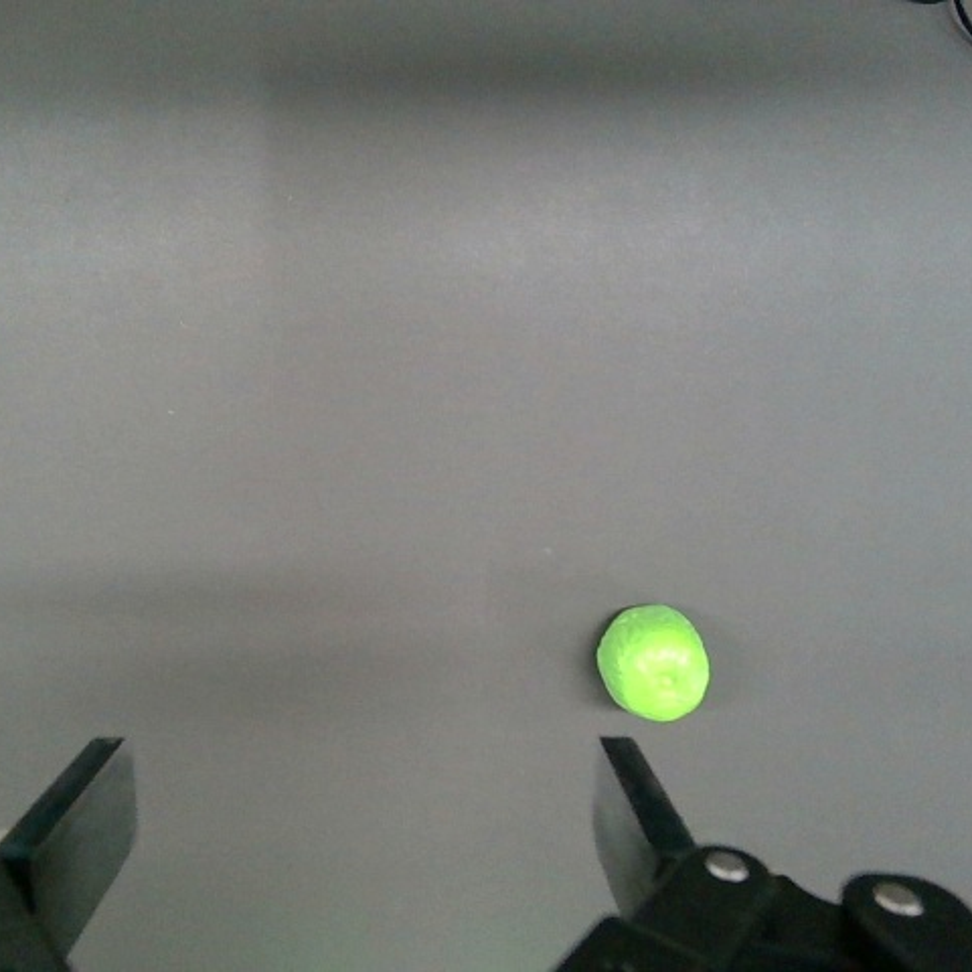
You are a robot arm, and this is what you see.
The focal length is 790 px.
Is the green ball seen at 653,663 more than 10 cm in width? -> No
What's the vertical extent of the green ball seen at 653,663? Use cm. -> 7.1
